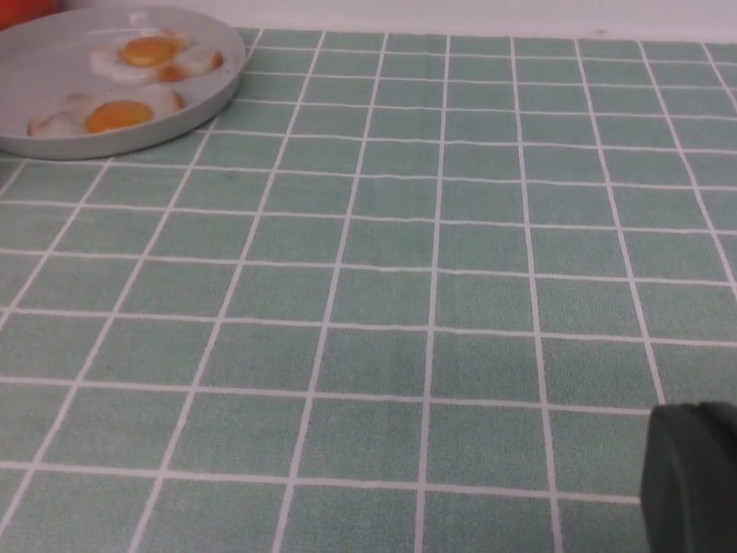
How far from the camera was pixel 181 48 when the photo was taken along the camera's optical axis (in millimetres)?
506

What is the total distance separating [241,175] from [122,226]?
74 millimetres

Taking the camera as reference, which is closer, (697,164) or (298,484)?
(298,484)

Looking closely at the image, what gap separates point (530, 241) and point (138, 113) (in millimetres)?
257

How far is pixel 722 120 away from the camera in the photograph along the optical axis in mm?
445

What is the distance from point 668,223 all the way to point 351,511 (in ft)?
0.767

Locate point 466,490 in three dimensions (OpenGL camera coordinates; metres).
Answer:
(0.036, -0.079, -0.255)

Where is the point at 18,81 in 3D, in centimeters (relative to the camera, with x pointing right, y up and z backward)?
(-23.6, 13.2, -49.4)

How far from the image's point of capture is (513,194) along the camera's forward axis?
394 millimetres

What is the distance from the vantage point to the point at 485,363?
0.300 meters

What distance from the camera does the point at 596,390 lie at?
0.286 metres

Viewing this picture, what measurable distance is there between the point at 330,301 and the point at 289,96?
20.9cm

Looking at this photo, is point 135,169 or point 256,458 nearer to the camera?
point 256,458

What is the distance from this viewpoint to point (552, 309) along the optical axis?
0.323m

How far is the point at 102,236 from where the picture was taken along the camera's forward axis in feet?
1.246

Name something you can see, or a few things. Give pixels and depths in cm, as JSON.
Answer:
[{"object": "egg plate", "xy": [4, 70], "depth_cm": 50.0}]

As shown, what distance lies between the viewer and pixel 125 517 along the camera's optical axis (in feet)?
0.840

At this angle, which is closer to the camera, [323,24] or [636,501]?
[636,501]
